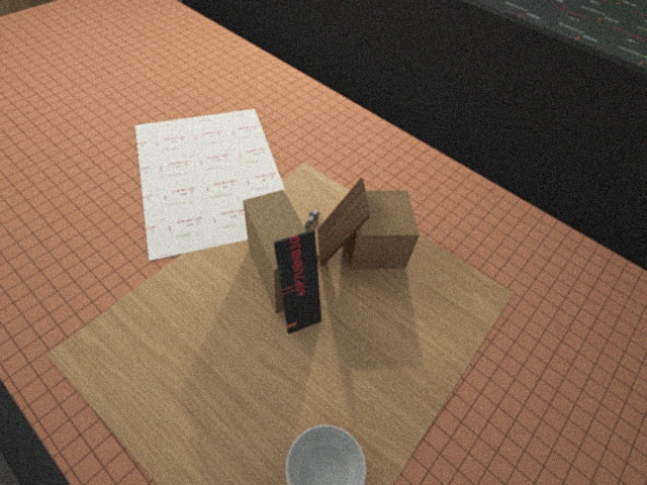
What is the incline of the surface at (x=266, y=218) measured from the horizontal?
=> 0 degrees.
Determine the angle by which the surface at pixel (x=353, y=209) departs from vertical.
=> 26 degrees.
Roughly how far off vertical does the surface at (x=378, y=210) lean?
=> 90 degrees.
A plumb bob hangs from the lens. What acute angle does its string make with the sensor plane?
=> 52 degrees.
